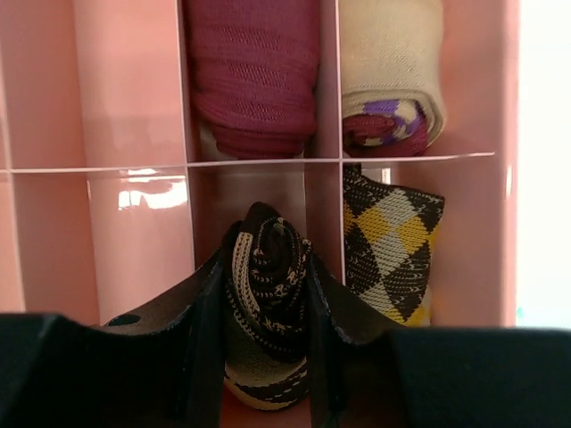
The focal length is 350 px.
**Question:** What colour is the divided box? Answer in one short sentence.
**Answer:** The divided box is pink.

**Question:** Range to the socks at (268, 303) (millimetres)? Return JSON.
**Answer:** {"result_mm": 115}

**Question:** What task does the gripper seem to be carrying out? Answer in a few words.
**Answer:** Sorting rolled socks into compartments

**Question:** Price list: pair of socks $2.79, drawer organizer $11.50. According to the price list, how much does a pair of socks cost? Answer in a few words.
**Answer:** $2.79 a pair

**Question:** Depth to the spot at (391, 71), please. (Unit: millimetres) Return JSON.
**Answer:** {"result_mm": 139}

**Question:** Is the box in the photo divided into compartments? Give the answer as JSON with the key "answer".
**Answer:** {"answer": "yes"}

